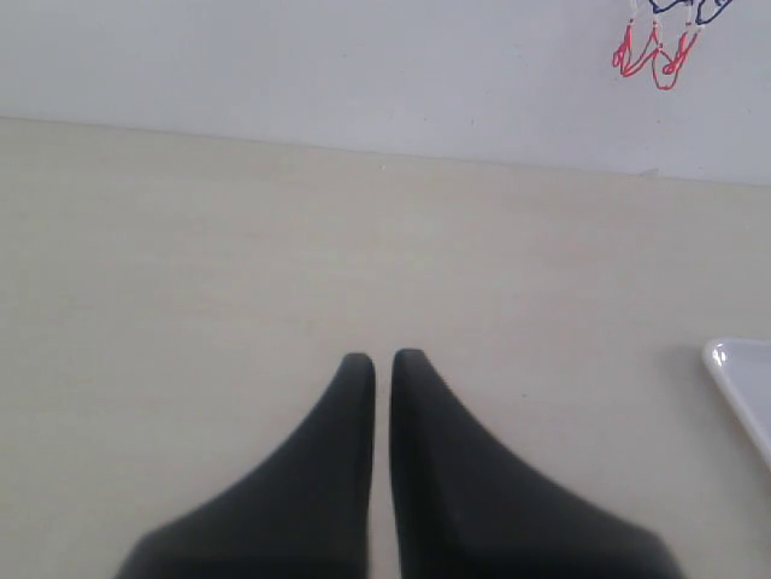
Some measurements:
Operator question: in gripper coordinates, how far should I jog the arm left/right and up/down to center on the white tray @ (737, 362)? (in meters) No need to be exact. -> right 0.25 meters / down 0.14 meters
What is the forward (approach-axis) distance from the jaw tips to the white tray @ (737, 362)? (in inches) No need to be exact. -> 11 inches
